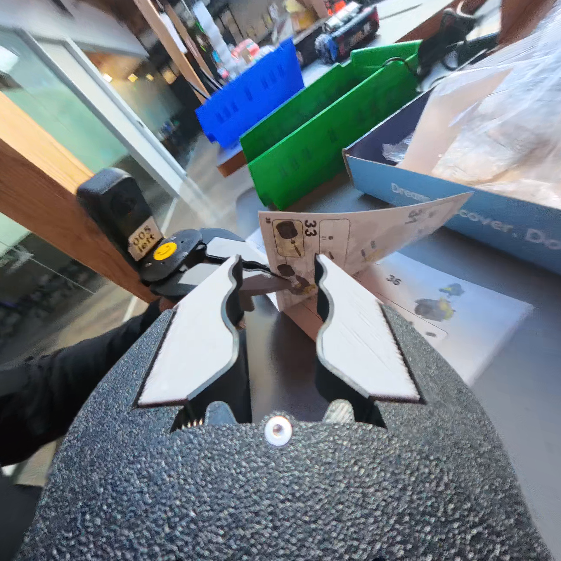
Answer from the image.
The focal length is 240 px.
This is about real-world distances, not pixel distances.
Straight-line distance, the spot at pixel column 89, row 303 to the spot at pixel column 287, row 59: three hundred forty-four centimetres.
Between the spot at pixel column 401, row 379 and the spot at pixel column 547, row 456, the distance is fourteen centimetres.
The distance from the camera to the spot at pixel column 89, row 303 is two hundred ninety-one centimetres.
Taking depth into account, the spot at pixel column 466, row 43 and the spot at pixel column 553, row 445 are forty-eight centimetres apart.
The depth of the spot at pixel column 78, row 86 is three hundred thirteen centimetres.
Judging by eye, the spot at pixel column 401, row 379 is seven centimetres from the camera.
